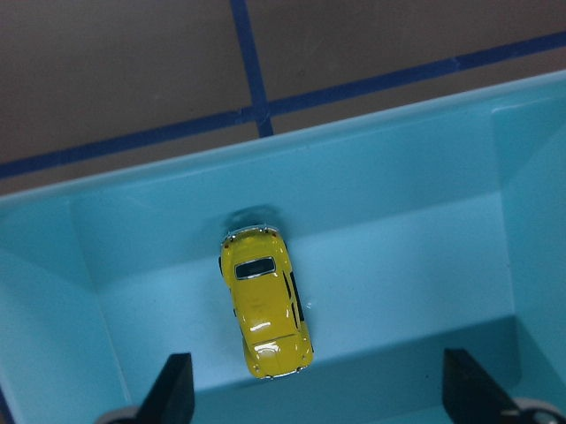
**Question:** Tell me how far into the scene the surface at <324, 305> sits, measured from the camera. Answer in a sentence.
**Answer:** The surface at <324, 305> sits about 30 centimetres away.

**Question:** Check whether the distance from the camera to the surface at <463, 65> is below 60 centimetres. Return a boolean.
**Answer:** true

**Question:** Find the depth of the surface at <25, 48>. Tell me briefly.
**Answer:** Somewhere near 26 centimetres.

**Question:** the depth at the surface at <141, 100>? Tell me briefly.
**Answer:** Around 27 centimetres.

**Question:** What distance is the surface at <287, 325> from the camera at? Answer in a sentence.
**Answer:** That's 27 centimetres.

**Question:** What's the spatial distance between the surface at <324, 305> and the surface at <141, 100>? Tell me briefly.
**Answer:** Looks like 19 centimetres.

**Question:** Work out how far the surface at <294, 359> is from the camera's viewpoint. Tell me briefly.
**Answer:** 28 centimetres from the camera.

